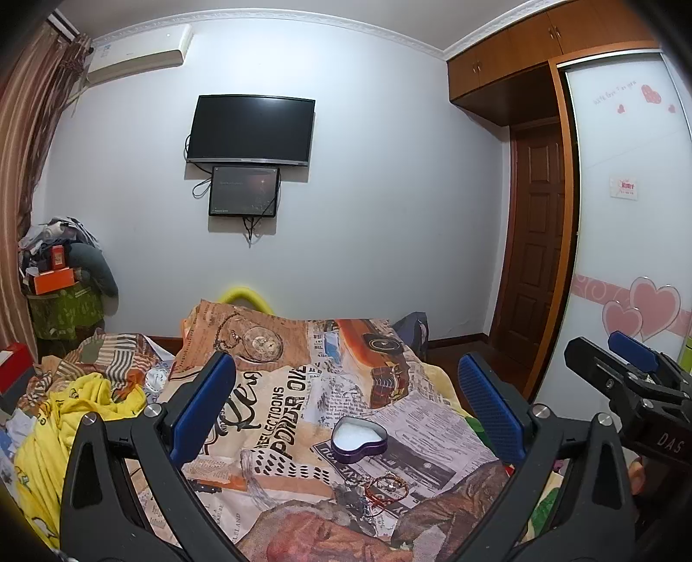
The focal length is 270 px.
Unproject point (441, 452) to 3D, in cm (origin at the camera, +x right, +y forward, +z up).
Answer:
(17.1, 38.3, -31.4)

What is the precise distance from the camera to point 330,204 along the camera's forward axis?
5.268 feet

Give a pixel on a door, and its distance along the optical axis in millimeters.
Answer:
(536, 247), 1715 millimeters

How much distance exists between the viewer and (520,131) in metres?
1.723

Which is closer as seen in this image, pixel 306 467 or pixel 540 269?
pixel 306 467

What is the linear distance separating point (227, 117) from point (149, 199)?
26.80 inches

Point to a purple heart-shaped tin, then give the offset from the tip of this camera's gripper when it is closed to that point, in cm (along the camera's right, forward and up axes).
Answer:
[358,439], offset (2.1, 28.6, -25.5)

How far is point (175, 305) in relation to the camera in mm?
1429

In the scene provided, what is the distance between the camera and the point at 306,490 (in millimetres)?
275

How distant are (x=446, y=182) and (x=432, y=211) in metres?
0.273

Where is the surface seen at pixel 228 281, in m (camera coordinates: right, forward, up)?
(-0.722, 1.513, -0.015)

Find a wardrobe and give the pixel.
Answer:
(627, 216)

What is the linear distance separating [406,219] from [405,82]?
1.082 m

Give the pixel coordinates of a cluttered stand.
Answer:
(61, 298)

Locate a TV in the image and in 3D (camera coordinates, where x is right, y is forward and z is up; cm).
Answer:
[251, 130], at (-55.0, 129.1, 85.4)

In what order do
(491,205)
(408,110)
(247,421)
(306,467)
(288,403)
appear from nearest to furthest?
(306,467) → (247,421) → (288,403) → (408,110) → (491,205)

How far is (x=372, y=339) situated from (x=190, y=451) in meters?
0.923

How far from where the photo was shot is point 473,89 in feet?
4.596

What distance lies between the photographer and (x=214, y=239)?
1.437m

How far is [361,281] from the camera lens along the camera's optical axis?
178.1 centimetres

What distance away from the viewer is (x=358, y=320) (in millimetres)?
1071

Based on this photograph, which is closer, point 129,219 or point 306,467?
point 306,467
